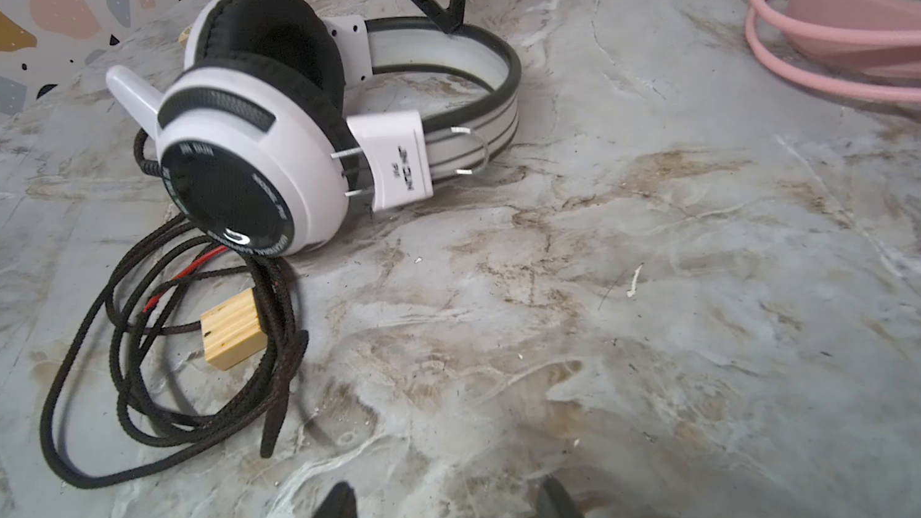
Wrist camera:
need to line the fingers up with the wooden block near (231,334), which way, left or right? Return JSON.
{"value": "left"}

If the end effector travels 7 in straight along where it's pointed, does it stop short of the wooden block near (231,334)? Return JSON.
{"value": false}

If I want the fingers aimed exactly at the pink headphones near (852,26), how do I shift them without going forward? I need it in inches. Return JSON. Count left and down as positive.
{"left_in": -8.2, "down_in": -3.7}

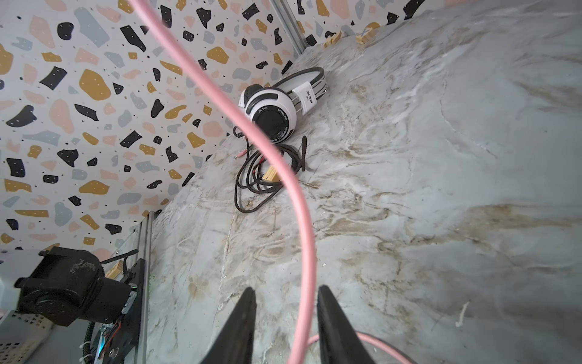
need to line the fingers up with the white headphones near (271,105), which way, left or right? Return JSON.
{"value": "left"}

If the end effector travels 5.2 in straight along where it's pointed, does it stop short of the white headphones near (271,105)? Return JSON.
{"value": true}

